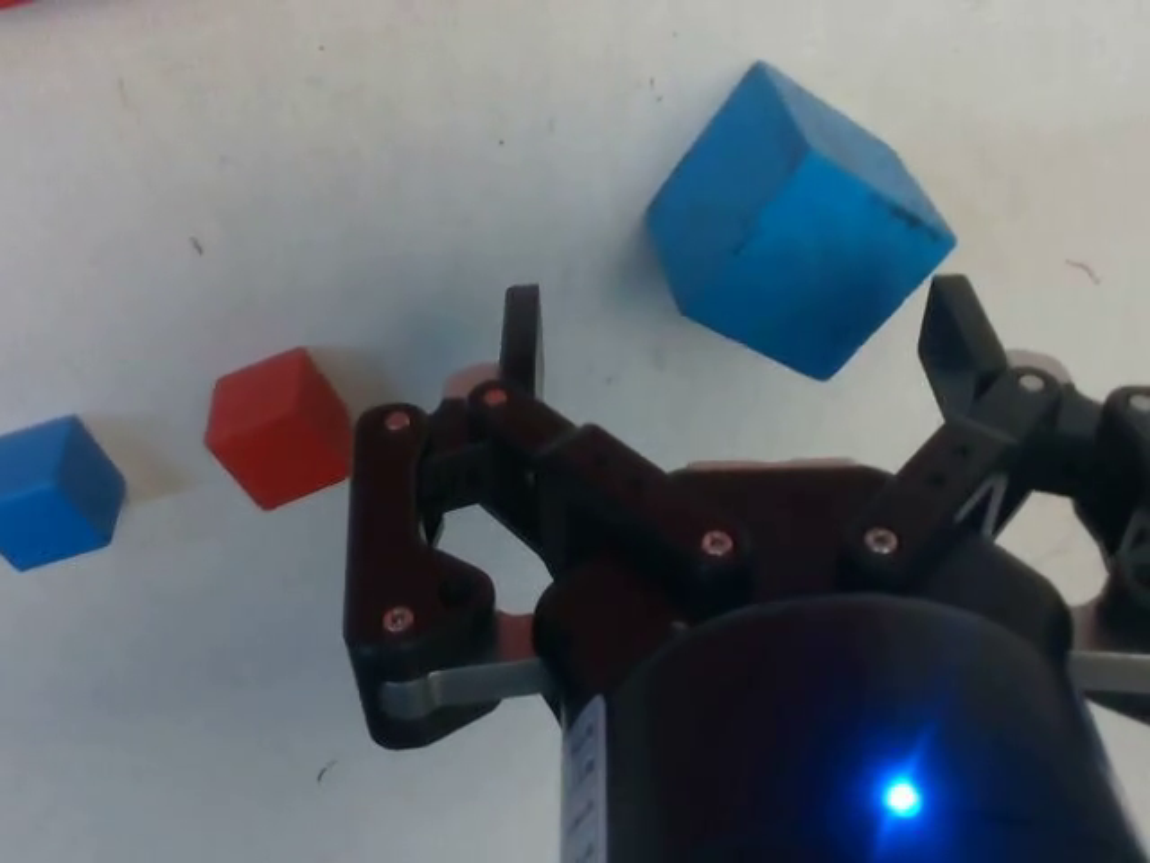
[request] Am I right that the large blue cube is wider than 20 cm?
[reply] No
[request] Need depth of the large blue cube from the camera.
[reply] 24.4 cm
